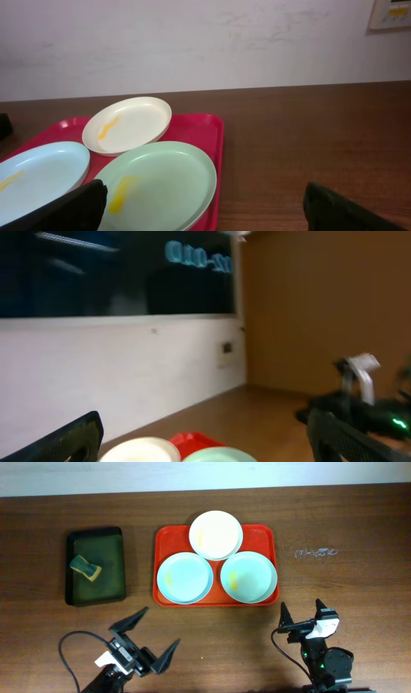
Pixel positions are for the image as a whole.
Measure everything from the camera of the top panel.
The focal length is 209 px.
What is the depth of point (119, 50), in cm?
59.9
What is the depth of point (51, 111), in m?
0.614
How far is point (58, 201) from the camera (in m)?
0.071
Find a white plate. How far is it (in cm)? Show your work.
Pixel: (128, 125)
Opposite edges: (83, 142), (170, 108)
Size in pixels = sqrt((170 - 83)**2 + (142 - 108)**2) = 93 px
Actual size ~ 18.7 cm
Depth = focal length * actual size / size in pixels = 209 * 18.7 / 93 = 42.0 cm
